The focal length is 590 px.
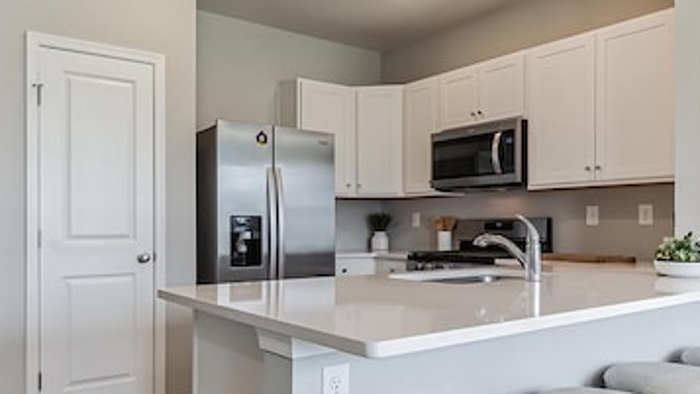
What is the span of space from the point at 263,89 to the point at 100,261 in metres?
2.15

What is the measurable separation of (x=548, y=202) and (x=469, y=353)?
2.77m

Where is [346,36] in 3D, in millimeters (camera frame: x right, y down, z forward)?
(-54, -1359, 5154)

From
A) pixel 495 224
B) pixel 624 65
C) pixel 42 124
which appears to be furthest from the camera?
pixel 495 224

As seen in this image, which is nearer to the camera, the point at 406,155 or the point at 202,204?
the point at 202,204

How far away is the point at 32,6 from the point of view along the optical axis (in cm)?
299

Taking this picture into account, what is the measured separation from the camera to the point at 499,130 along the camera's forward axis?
4031 mm

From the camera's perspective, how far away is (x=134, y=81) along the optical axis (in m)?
3.32

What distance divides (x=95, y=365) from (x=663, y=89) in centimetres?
340

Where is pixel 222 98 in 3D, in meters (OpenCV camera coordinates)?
(-1.00, -0.75, 4.54)

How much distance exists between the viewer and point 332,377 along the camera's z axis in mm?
1380

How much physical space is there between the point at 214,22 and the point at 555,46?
2444 millimetres

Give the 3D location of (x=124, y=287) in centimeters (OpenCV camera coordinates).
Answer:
(-128, 51, 321)

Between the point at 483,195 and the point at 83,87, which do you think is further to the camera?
the point at 483,195

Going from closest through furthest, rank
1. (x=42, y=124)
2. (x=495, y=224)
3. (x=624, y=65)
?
(x=42, y=124) < (x=624, y=65) < (x=495, y=224)

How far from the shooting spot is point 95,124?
3166 mm

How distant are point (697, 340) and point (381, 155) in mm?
2780

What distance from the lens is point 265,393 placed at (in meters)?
1.39

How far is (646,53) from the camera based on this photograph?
3.42 m

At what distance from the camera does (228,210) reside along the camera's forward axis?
3570mm

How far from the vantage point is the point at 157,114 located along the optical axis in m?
3.40

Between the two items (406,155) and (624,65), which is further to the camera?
(406,155)

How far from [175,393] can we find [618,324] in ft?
8.07
